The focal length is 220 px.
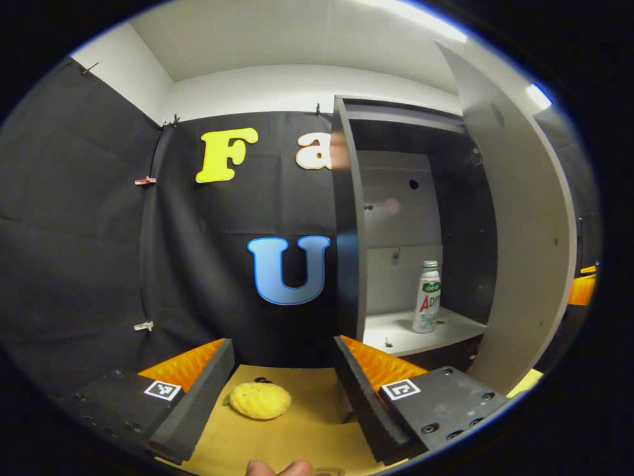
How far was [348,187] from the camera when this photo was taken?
0.42 m

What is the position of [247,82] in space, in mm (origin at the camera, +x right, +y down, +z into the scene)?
(-373, -1124, 930)

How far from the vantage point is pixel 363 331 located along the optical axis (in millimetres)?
361

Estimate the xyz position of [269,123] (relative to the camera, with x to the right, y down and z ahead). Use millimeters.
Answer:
(-213, -651, 889)

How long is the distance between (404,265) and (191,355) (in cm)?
67.5

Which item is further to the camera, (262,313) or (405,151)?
(262,313)

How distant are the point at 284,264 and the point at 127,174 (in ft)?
2.69

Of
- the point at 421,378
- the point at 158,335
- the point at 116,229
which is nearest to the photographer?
the point at 421,378

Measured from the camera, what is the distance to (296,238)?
853 millimetres

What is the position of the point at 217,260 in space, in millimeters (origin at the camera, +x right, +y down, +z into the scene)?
(-407, 108, 795)

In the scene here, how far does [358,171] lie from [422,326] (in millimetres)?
448

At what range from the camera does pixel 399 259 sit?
2.168ft

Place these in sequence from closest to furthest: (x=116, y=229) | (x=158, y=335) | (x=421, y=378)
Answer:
(x=421, y=378) < (x=116, y=229) < (x=158, y=335)

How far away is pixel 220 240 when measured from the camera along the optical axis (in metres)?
0.80

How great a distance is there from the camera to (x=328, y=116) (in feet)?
3.13

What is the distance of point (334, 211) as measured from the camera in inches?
35.08

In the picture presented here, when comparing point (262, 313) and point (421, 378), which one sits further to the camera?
point (262, 313)

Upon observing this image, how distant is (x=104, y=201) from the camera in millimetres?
461

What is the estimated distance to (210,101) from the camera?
0.87 m

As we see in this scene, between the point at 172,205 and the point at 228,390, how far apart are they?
91.8 centimetres

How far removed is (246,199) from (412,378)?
0.88 metres

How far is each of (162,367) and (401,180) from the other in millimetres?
806

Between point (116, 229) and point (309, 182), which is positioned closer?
point (116, 229)
